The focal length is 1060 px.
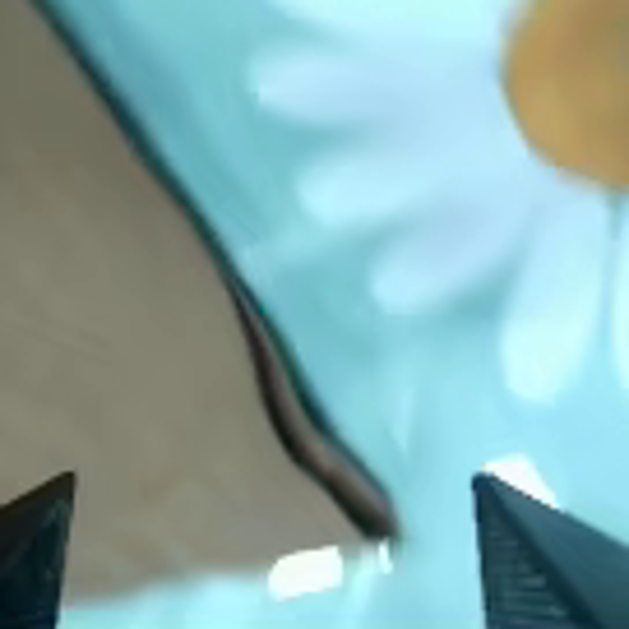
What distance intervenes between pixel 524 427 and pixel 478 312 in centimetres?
2.7

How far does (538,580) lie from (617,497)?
48 mm

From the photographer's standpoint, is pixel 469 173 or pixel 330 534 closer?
pixel 469 173

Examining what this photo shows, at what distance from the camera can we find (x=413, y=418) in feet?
0.71

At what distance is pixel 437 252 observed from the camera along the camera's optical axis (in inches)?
7.56

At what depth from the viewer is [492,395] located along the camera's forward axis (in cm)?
20.6

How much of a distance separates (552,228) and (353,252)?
0.04 metres

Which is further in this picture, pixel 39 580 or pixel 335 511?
pixel 335 511

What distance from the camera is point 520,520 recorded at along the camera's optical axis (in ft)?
0.57

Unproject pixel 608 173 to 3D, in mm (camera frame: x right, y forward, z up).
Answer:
(47, 171, 22)

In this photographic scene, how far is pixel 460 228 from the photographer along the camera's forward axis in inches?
7.37

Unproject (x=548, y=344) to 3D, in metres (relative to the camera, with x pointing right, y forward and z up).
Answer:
(0.042, 0.194, -0.005)

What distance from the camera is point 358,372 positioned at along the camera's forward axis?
0.22 m

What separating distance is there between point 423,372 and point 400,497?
1.42 inches

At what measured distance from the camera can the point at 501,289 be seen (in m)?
0.19

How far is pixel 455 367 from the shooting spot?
205mm

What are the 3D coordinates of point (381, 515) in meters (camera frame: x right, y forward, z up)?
(0.015, 0.237, -0.045)

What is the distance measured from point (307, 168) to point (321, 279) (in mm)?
24

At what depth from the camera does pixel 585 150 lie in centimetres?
17.0
